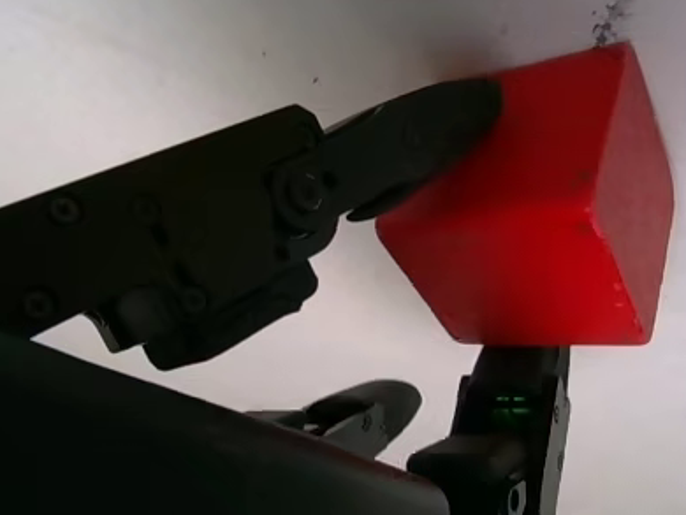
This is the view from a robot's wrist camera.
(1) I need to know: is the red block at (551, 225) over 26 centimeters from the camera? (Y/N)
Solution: N
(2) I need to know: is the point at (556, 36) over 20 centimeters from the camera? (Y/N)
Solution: N
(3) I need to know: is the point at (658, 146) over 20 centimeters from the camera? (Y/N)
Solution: N
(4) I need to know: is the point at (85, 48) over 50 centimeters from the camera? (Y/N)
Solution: N
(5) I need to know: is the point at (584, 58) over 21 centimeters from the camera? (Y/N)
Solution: N
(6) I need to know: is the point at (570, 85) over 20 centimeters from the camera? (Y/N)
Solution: N
